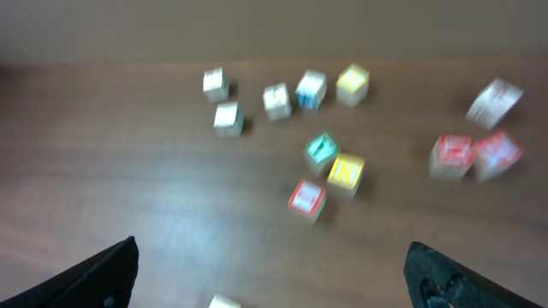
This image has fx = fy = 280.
Once the picture is given a quarter turn to the right, is the cream cube seen at [276, 94] positioned higher or lower than the red-faced cube seen at [497, 152]?

higher

Suppose the lens faces south horizontally: is the red-faced cube seen at [497, 152] more to the west or east of the image centre?

west

With image rows numbered from the top starting at zero, is the row number of the cream cube seen at [276, 94] smaller than that of the red-faced cube seen at [497, 152]?

yes

